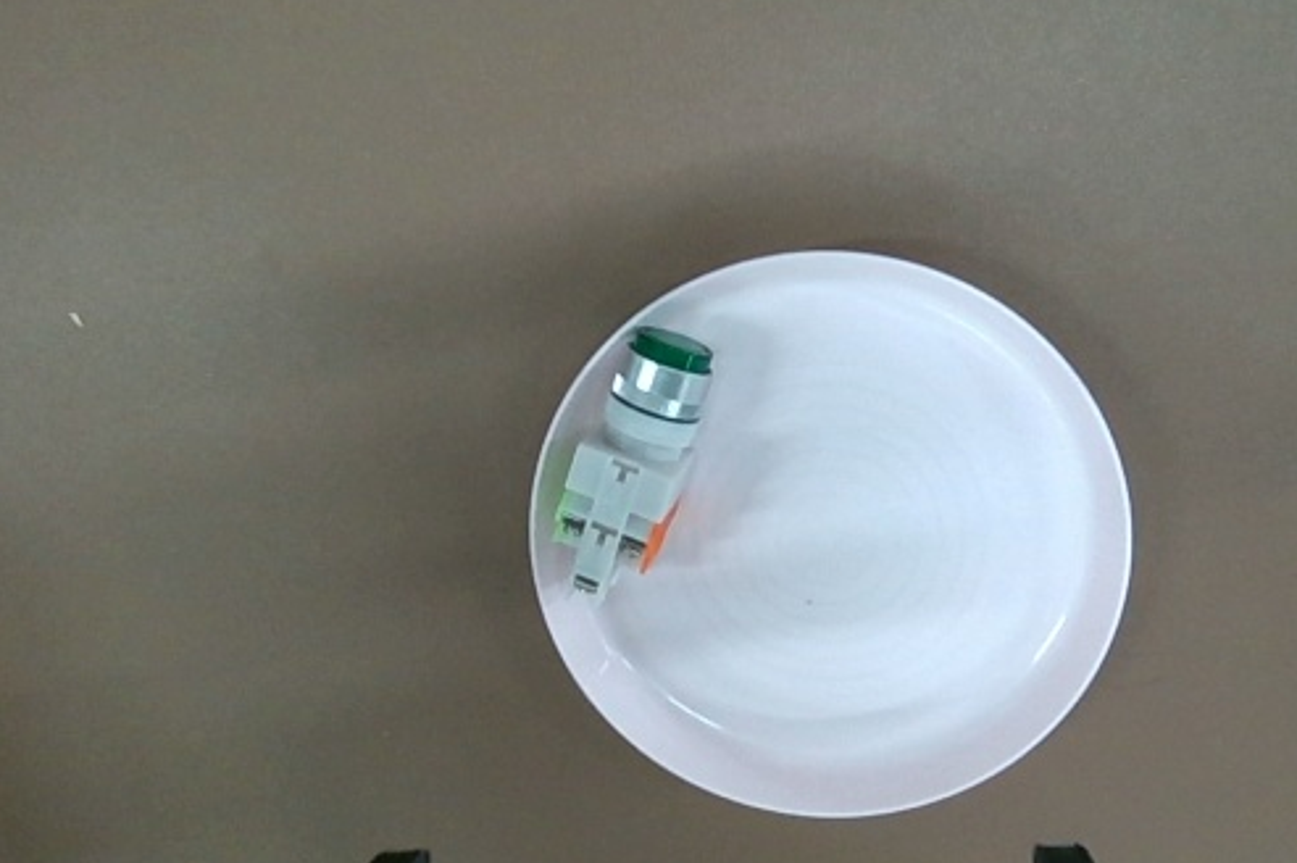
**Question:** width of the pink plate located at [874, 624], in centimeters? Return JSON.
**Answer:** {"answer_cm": 18.4}

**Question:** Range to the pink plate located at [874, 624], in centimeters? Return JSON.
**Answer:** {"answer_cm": 33.5}

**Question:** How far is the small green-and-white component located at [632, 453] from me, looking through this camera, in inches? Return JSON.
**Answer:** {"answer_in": 11.5}

